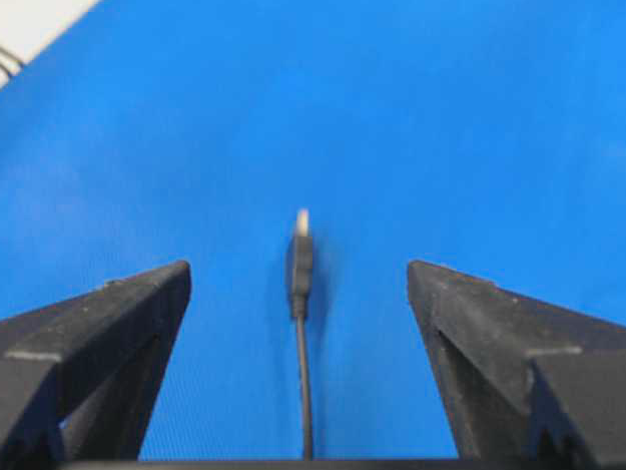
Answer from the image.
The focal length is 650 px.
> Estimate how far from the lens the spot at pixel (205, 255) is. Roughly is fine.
Approximately 10 inches.
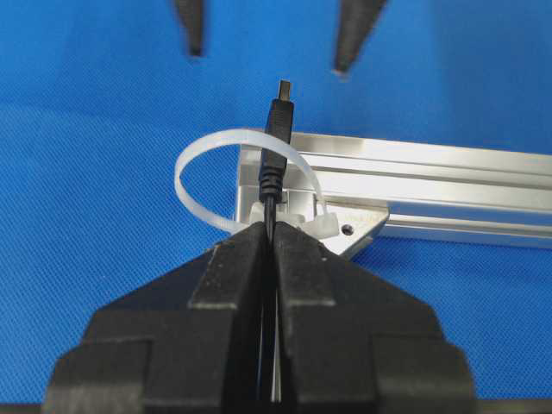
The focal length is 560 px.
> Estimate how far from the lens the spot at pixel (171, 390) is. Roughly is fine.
Approximately 3 inches.
